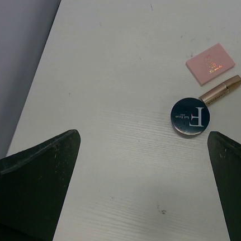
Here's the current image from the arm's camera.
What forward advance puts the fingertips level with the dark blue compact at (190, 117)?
13.4 cm
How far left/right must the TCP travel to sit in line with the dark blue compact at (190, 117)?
6.7 cm right
